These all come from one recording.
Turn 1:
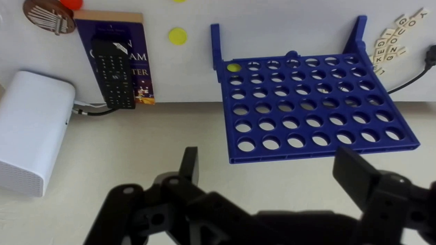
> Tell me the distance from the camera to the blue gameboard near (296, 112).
I'd say 38.1cm.
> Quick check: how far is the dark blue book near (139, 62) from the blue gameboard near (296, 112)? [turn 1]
approx 29.1cm
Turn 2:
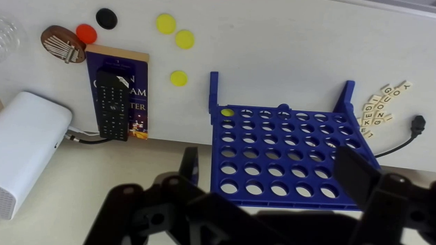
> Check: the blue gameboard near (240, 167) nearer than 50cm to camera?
yes
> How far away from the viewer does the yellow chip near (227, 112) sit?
The depth is 47.2cm.
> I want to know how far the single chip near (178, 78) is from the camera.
Maybe 49.2cm.
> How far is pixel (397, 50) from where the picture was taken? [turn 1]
It's roughly 52.2cm from the lens.
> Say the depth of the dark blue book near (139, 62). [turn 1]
46.6cm.
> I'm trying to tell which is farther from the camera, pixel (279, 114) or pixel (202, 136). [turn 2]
Pixel (202, 136) is further.
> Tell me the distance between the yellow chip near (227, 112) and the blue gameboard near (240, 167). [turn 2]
They're about 13.2cm apart.
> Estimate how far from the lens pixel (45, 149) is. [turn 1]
It's 43.6cm away.
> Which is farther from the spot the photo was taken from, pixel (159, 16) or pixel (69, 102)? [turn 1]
Pixel (69, 102) is the farther one.
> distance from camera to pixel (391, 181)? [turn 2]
That's 11.4cm.
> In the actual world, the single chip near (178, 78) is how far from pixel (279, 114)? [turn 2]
I get 20.4cm.
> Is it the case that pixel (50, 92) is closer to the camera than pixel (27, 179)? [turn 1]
no
